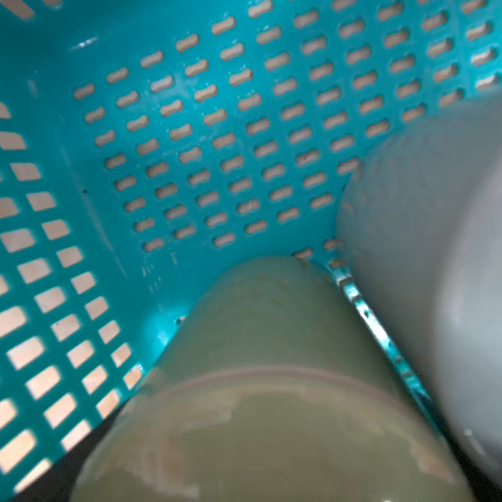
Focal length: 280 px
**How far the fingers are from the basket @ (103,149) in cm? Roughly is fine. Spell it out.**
twelve centimetres

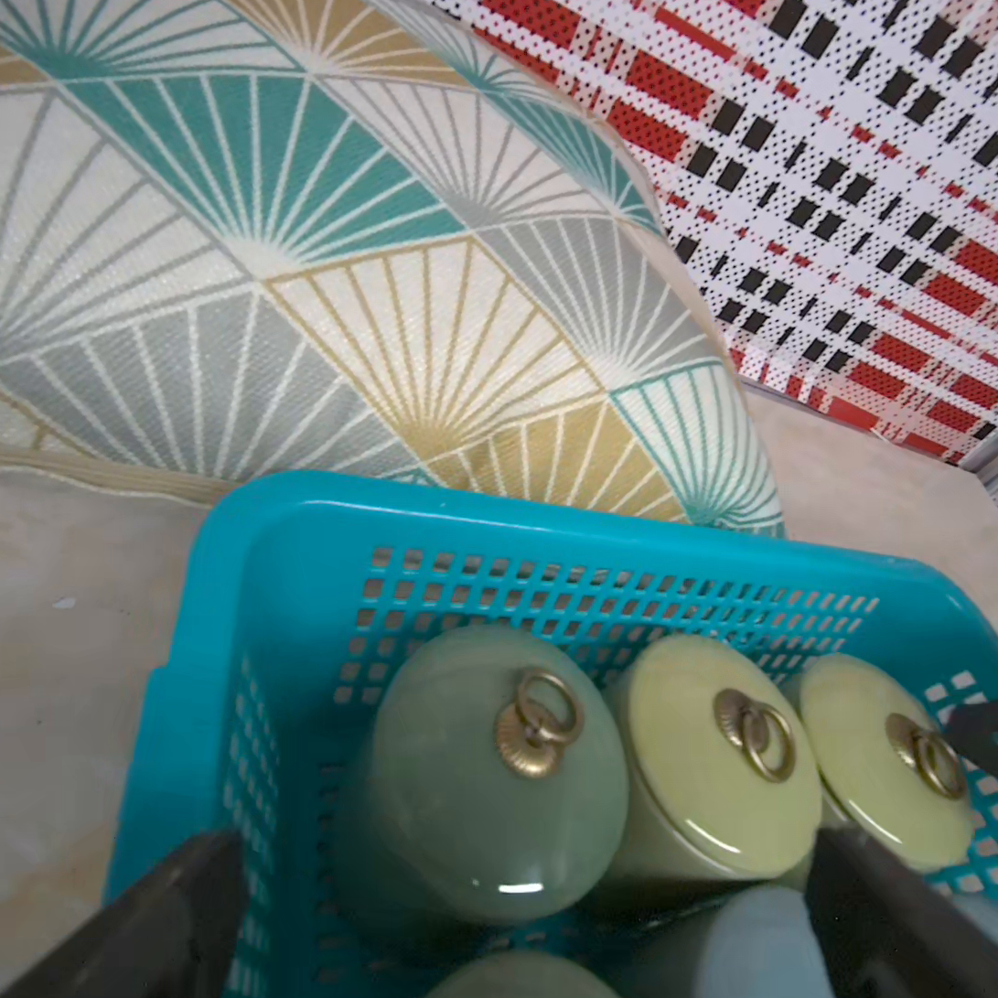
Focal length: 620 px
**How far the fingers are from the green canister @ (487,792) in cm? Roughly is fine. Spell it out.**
seven centimetres

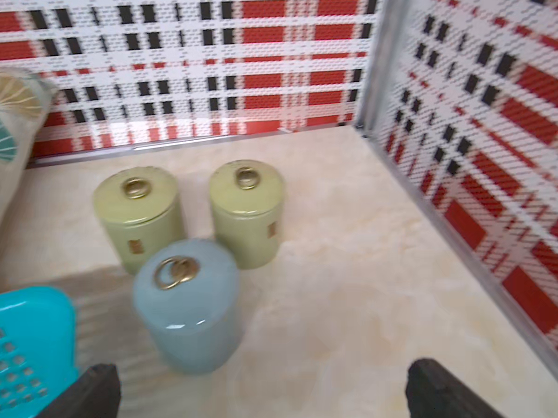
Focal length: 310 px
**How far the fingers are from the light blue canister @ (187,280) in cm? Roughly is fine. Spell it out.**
fifteen centimetres

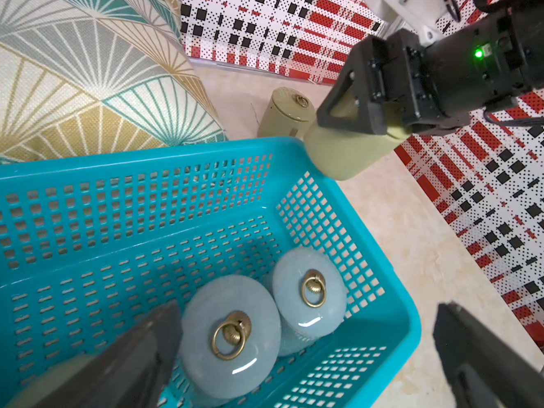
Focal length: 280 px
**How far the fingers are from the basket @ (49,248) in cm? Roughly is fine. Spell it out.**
twenty-seven centimetres

